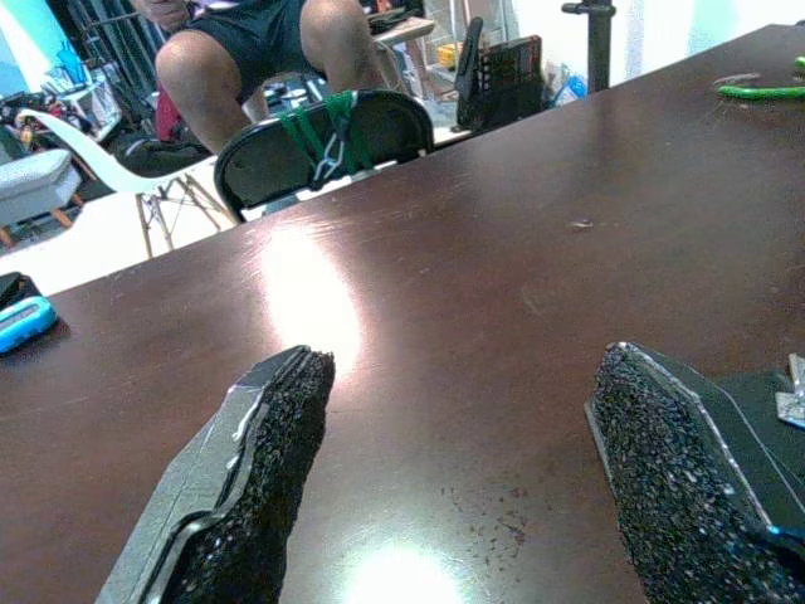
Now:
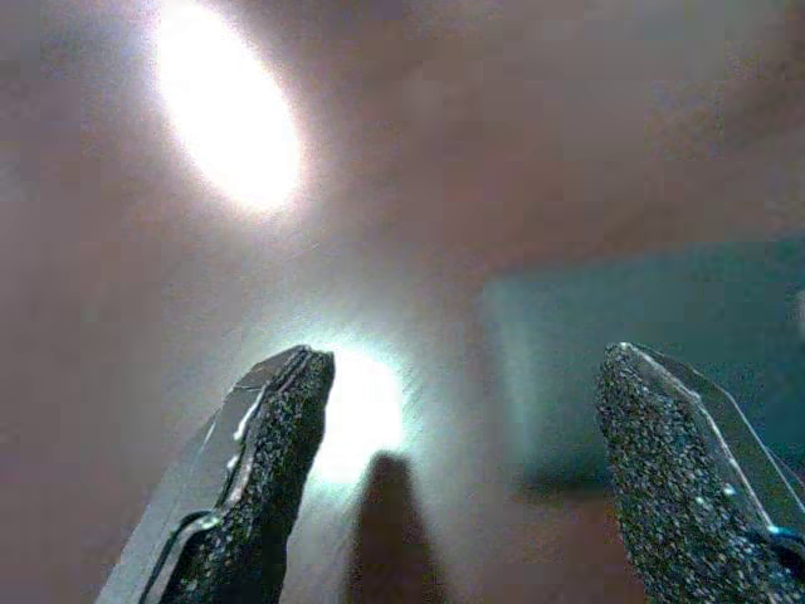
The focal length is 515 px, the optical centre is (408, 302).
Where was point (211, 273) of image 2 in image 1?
[427, 393]
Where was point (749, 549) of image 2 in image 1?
on the gripper
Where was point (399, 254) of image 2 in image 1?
[537, 384]
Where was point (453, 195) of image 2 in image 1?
[565, 353]
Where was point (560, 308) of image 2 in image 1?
hidden
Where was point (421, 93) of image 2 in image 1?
[538, 298]
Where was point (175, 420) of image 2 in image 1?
[421, 467]
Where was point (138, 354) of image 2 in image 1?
[392, 434]
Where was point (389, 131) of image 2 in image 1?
[521, 319]
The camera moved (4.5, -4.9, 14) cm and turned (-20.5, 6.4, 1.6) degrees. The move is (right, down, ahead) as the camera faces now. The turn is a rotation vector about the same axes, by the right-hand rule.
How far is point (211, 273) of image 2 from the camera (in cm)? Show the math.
Same point in image 1: (427, 393)
Lens distortion: small
With the camera's turn undone = (427, 393) rotated by (20.5, -6.4, -1.6) degrees = (369, 207)
Disparity in x = 369 - 211 = 158 px
Pixels from centre = 369 - 408 = -39 px
Depth = (focal length * move right - pixels from centre * move ahead) / disparity = (515 * 4.5 - (-39) * 14) / 158 = (2317.5 - (-546)) / 158 = 2863.5 / 158 = 18.1 cm
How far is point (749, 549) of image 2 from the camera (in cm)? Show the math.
Same point in image 1: it moves with the camera, so can't triangulate
Depth by eye ~ 6.2 cm
